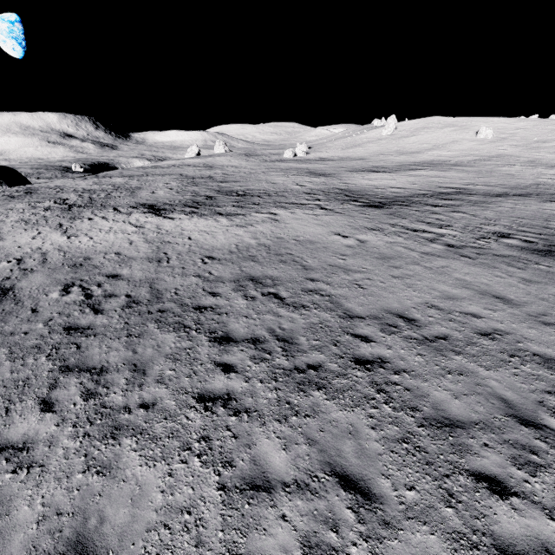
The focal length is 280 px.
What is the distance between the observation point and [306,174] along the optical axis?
148 feet

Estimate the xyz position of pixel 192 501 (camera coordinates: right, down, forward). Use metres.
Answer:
(-1.42, 3.76, 4.66)

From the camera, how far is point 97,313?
390 inches

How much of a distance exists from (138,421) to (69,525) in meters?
1.82

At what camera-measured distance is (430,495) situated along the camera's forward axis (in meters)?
4.66

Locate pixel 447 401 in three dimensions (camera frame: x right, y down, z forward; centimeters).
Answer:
(385, 283, 630)

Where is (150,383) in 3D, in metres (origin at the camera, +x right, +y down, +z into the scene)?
(-3.19, 2.66, 6.96)

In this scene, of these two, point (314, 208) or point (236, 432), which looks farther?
point (314, 208)

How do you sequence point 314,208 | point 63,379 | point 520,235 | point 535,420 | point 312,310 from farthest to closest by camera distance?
1. point 314,208
2. point 520,235
3. point 312,310
4. point 63,379
5. point 535,420

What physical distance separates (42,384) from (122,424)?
9.30 ft

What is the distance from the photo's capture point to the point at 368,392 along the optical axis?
658 centimetres

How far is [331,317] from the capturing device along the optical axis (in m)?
9.35

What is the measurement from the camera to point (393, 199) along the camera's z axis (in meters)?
26.8

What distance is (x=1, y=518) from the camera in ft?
14.8

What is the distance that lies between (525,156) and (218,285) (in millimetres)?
61385

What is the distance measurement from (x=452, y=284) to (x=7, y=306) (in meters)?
17.3

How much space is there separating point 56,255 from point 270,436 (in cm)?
1590

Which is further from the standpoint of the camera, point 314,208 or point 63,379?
point 314,208

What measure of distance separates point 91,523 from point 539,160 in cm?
6403

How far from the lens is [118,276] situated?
12648 millimetres

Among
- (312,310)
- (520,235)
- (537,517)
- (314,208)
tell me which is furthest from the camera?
(314,208)

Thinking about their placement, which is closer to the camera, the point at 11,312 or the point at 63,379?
the point at 63,379

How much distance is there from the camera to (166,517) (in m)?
4.47
